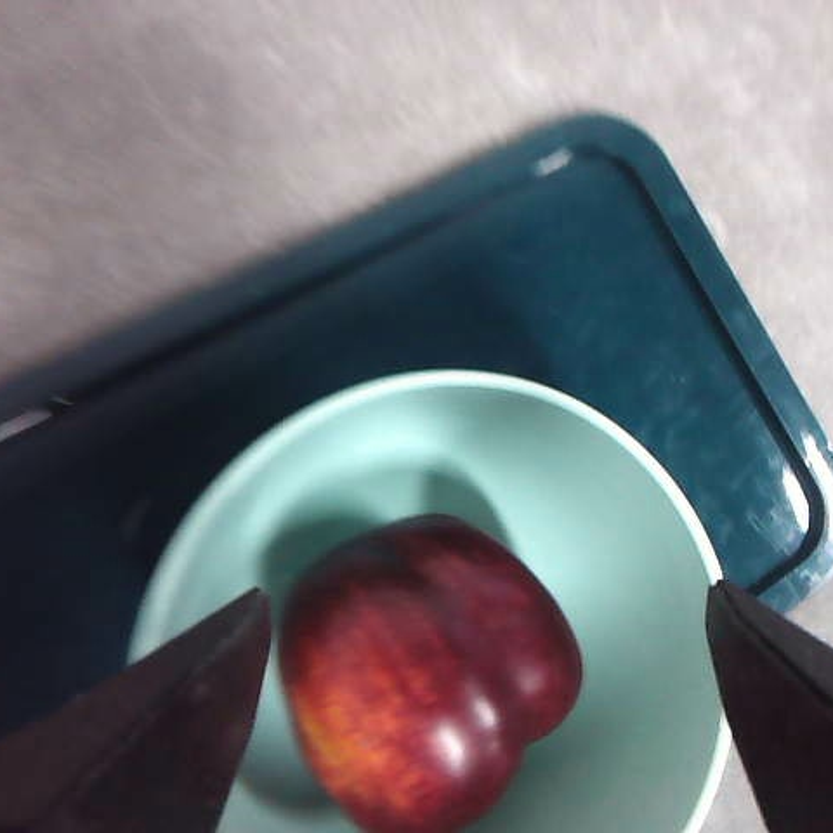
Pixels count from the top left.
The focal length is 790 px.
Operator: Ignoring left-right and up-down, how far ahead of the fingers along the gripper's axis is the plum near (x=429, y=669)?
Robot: Still 2.6 centimetres.
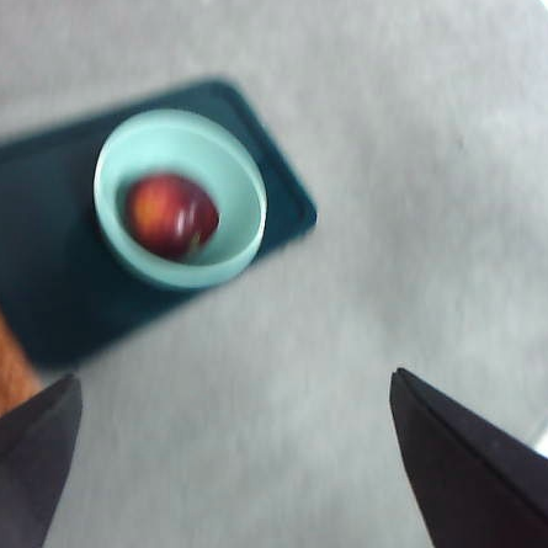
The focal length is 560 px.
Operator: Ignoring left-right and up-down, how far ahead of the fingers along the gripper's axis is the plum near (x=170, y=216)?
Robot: Still 25.8 centimetres.
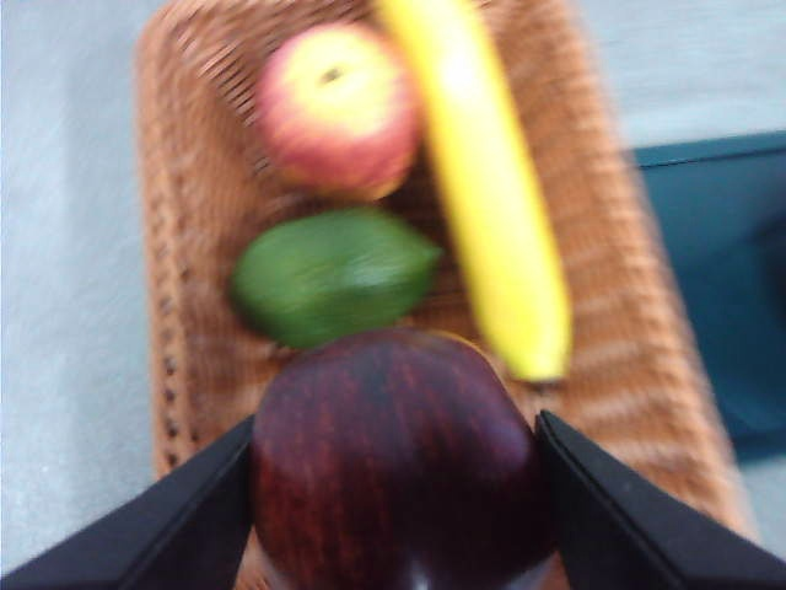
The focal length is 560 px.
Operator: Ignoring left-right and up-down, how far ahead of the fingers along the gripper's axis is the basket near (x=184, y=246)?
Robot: Still 11.0 centimetres.
